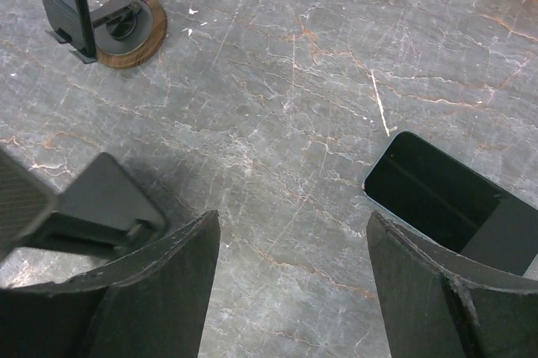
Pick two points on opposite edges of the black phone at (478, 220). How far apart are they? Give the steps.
Real size ≈ 14.7 cm
Edge pixels: (378, 159), (536, 256)
Size in the image = √((536 - 378)² + (256 - 159)²) = 185 px
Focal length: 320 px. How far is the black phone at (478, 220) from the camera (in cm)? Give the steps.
Depth = focal length · real size / size in the image = 320 · 14.7 / 185 = 25.4 cm
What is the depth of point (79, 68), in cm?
36.4
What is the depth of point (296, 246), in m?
0.29
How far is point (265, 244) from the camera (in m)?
0.29
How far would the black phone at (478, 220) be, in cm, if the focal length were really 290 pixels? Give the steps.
Depth = focal length · real size / size in the image = 290 · 14.7 / 185 = 23.0 cm
